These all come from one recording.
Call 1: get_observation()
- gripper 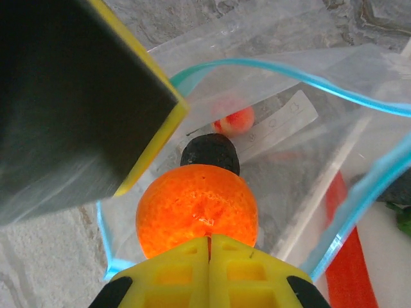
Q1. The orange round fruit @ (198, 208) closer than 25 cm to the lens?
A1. yes

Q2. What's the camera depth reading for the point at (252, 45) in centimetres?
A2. The point at (252, 45) sits about 30.1 cm away.

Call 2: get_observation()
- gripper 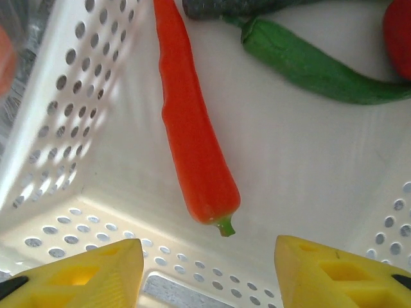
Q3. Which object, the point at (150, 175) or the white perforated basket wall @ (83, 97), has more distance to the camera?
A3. The point at (150, 175), it's more distant.

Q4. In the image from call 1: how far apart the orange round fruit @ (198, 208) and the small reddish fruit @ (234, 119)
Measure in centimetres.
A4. Best guess: 15.4 cm.

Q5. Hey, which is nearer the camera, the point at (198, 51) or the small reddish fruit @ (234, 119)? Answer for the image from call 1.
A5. The small reddish fruit @ (234, 119) is closer.

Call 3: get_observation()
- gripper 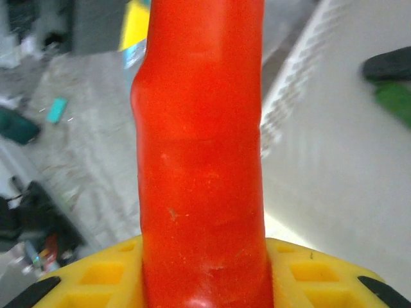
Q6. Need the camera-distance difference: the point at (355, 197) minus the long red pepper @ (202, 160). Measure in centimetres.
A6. Roughly 21.6 cm farther from the camera.

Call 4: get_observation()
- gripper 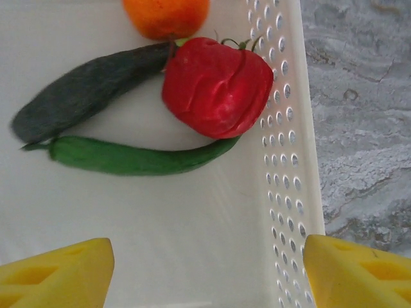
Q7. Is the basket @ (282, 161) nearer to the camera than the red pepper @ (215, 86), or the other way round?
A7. The red pepper is closer to the camera.

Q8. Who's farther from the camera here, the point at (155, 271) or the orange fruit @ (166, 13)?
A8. The point at (155, 271) lies farther out.

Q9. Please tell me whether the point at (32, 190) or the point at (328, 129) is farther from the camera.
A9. Probably the point at (328, 129).

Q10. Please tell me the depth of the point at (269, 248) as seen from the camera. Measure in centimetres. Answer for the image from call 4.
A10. It's 21.3 cm away.

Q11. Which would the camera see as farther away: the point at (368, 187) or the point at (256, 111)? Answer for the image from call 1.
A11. My answer is the point at (256, 111).

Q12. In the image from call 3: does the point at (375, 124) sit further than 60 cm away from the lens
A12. no

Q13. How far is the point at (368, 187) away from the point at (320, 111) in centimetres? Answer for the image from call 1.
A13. 9.1 cm or so.

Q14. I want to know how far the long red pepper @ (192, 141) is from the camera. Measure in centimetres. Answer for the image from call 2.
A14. Around 17.6 cm.

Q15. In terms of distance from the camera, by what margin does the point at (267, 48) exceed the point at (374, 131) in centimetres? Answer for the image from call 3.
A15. About 7.3 cm.

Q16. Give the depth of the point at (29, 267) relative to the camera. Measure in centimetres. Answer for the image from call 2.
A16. Its depth is about 13.3 cm.

